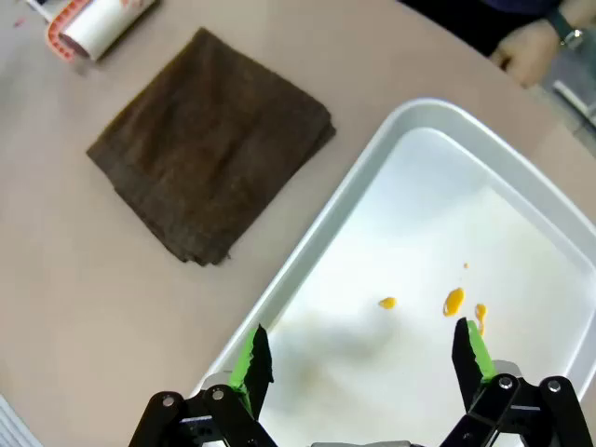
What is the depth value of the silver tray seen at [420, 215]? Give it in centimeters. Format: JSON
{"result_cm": 25.2}
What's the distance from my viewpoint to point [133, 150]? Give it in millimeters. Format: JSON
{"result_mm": 254}
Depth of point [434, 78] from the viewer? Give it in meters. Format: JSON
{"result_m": 0.273}
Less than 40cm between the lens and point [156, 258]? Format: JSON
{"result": true}
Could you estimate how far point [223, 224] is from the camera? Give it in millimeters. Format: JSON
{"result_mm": 245}
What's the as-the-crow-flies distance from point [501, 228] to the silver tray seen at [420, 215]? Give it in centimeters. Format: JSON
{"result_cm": 7.7}
